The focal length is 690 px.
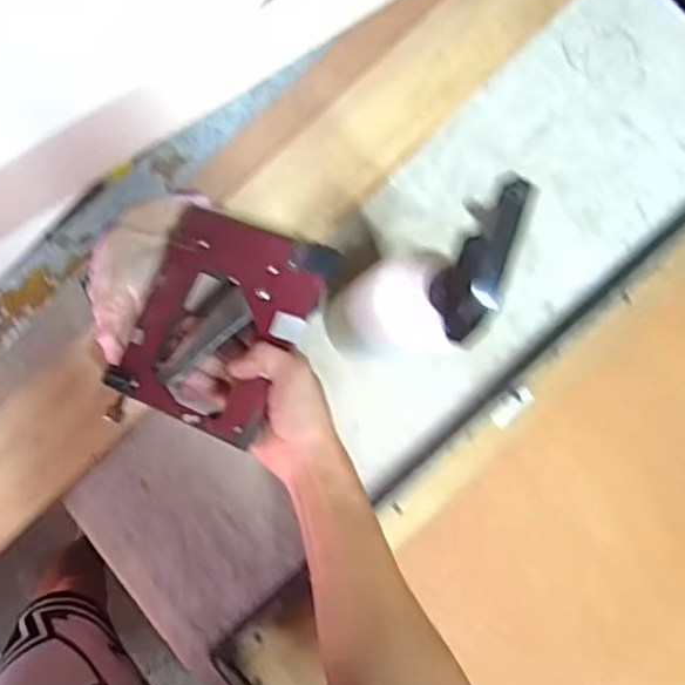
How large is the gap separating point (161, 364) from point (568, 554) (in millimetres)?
361

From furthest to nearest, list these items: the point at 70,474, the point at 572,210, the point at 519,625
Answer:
the point at 572,210
the point at 519,625
the point at 70,474

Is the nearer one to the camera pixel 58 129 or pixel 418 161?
pixel 58 129

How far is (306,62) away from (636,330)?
0.355 m

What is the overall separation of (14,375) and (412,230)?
36.4cm

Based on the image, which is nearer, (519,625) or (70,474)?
(70,474)

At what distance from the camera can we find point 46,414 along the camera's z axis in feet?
1.729

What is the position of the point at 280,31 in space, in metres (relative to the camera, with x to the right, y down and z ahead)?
(-0.055, -0.264, 0.572)

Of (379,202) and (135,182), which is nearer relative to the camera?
(135,182)

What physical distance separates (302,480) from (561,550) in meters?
0.242

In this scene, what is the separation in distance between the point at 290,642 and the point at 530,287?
1.168 ft

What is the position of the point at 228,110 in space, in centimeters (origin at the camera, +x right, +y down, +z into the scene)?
(-9.9, -19.7, 56.8)

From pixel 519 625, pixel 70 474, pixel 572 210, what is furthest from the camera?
pixel 572 210

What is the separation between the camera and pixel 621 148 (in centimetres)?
67.4

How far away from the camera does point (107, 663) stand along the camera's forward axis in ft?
2.124

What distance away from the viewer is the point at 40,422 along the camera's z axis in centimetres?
52.6

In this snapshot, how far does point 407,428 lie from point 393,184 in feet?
0.692

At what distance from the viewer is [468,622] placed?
588 millimetres

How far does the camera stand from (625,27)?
2.236ft

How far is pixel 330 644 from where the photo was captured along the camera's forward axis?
1.434 ft

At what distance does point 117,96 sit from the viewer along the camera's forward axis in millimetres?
541

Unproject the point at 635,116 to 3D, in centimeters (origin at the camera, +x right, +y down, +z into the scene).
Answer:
(25.6, -20.7, 67.9)

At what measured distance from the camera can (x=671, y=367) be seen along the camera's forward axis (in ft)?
2.095
